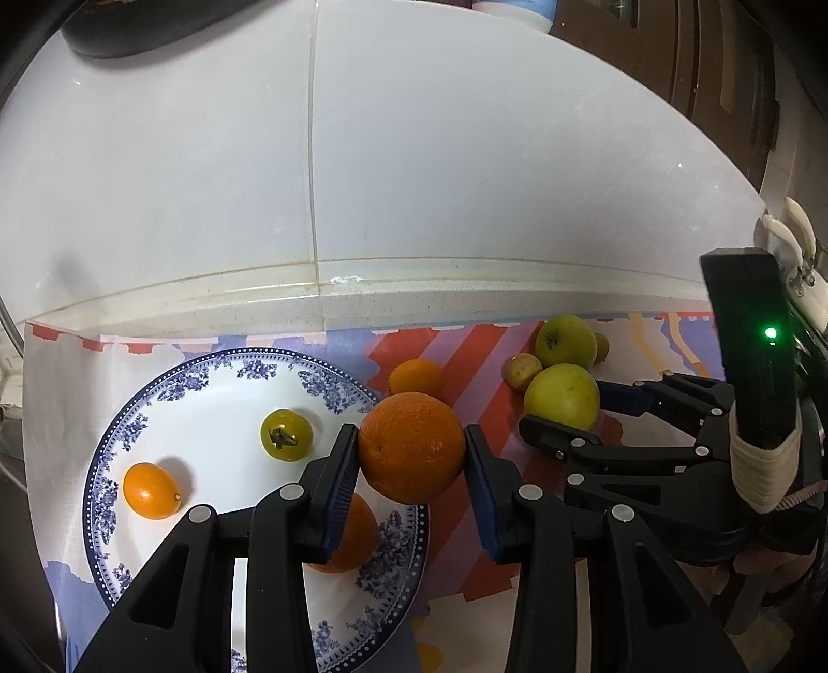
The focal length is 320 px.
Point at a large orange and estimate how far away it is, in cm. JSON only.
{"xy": [412, 448], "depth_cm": 10.1}
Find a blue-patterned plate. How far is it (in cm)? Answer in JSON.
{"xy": [156, 394], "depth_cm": 17.3}
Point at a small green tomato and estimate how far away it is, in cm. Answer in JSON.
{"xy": [286, 435], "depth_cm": 15.3}
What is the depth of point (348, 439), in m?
0.106
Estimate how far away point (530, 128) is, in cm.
16.3
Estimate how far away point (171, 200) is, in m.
0.149
